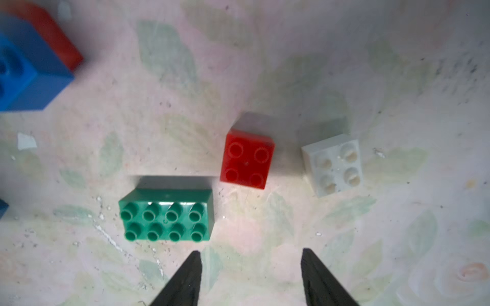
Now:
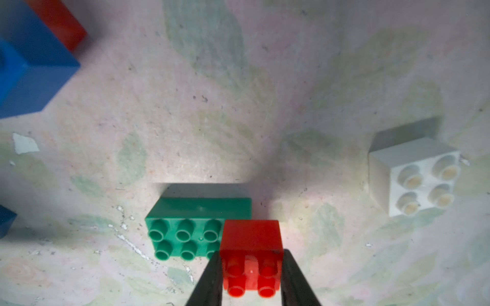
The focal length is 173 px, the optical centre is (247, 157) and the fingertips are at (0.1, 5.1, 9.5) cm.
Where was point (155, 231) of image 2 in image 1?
[125, 211]
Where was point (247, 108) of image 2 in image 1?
[201, 111]
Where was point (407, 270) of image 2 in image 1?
[360, 261]
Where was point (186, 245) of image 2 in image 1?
[152, 227]
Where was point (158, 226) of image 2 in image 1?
[129, 207]
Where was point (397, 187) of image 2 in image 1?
[316, 170]
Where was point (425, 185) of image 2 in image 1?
[338, 168]
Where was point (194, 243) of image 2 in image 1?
[159, 225]
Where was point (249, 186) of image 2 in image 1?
[208, 178]
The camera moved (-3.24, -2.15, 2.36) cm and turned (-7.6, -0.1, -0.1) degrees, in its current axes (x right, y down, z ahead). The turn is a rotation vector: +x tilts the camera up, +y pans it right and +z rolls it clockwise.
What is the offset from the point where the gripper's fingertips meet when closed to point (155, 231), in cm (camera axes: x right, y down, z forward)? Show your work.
Same point in image 1: (125, 211)
Lens distortion: small
Without the rotation = (125, 211) rotated by (7.6, 0.1, 0.1) degrees = (129, 186)
Disparity in y = 186 − 231 = -45 px
Pixels from centre = 186 − 157 = 29 px
Depth = (focal length × move down − pixels from centre × move ahead) / disparity = (173 × (-2.15) − 29 × 2.36) / (-45) = (-371.95 − 68.44) / (-45) = -440.39 / (-45) = 9.8 cm
Right of the camera ≈ -5.2 cm
Down from the camera ≈ 3.9 cm
Offset = (right, down, depth) − fingertips = (-5.2, 3.9, 9.8) − (0.1, 5.1, 9.5) = (-5.3, -1.2, 0.3) cm
Between the fingers? no
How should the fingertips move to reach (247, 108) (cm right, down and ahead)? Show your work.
Same point in image 1: (201, 111)
Lens distortion: small
Without the rotation = (201, 111) rotated by (7.6, 0.1, 0.1) degrees = (199, 85)
Disparity in x = 199 − 247 = -48 px
Pixels from centre = 199 − 247 = -48 px
Depth = (focal length × move right − pixels from centre × move ahead) / disparity = (173 × (-3.24) − (-48) × 2.36) / (-48) = (-560.52 − (-113.28)) / (-48) = -447.24 / (-48) = 9.3 cm
Right of the camera = (x − centre x) × depth / focal length = (247 − 247) × 9.3 / 173 = 0.0 cm
Down from the camera = (y − centre y) × depth / focal length = (108 − 157) × 9.3 / 173 = -2.6 cm
Offset = (right, down, depth) − fingertips = (0.0, -2.6, 9.3) − (0.1, 5.1, 9.5) = (-0.1, -7.7, -0.2) cm
Between the fingers? no
